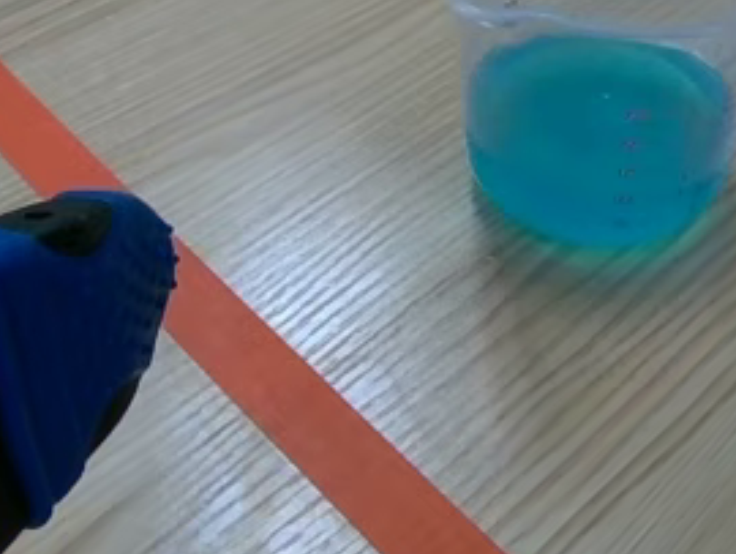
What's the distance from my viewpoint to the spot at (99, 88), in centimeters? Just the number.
35
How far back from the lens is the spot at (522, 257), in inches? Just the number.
12
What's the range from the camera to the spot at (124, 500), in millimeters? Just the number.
257
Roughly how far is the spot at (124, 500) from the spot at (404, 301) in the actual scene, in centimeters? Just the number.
8
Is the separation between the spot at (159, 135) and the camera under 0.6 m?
yes
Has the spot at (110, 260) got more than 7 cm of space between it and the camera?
yes
